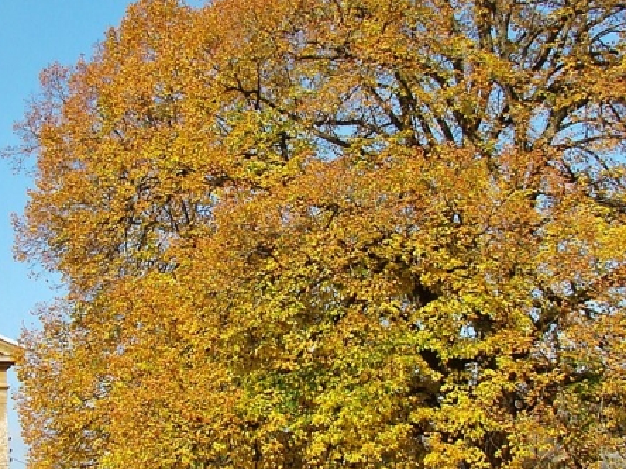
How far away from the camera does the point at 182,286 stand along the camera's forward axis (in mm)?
18260

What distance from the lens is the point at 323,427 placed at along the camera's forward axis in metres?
16.7

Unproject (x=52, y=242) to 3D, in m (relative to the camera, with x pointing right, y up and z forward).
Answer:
(-4.73, -0.15, 22.23)

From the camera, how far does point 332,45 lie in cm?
2008

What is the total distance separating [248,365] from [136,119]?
5856 mm

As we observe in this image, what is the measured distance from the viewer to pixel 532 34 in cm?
2098

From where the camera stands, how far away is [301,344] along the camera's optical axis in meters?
17.3

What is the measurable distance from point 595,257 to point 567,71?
15.0 feet

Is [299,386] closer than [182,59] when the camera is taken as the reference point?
Yes

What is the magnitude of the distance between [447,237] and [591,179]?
3145mm

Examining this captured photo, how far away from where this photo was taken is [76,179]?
70.3 feet

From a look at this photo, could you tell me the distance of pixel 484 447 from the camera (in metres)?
18.0

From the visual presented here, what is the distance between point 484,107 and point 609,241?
449cm

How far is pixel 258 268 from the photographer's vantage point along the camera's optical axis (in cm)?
1788

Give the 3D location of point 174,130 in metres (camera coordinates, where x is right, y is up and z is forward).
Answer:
(-2.30, 1.72, 20.38)

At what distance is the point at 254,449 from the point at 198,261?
2917 millimetres

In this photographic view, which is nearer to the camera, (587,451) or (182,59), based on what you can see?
(587,451)

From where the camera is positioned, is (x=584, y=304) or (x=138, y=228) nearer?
(x=584, y=304)

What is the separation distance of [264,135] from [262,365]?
4186mm

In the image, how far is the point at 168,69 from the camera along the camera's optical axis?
20826mm

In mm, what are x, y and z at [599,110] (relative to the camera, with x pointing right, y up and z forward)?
(4567, 1973, 20128)
